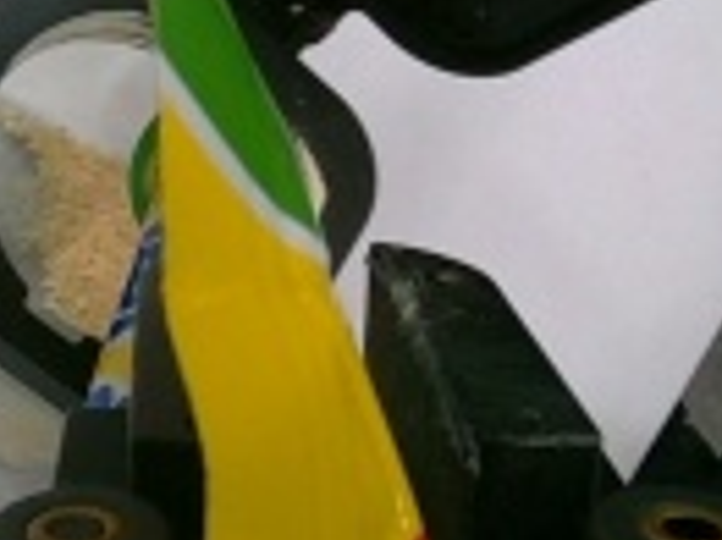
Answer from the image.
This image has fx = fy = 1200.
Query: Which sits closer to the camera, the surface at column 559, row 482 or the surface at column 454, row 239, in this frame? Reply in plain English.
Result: Looks like the surface at column 559, row 482.
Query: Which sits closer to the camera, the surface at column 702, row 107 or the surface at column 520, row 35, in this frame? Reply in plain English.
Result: Looks like the surface at column 520, row 35.
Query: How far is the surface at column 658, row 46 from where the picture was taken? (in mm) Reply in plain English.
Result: 382 mm.
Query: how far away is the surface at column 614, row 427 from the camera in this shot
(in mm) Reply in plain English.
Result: Maybe 346 mm.
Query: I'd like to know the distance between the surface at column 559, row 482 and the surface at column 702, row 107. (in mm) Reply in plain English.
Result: It comes to 325 mm.
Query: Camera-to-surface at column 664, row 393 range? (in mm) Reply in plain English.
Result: Looks like 358 mm.
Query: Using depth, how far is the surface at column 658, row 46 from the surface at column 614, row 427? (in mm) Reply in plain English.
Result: About 118 mm apart.
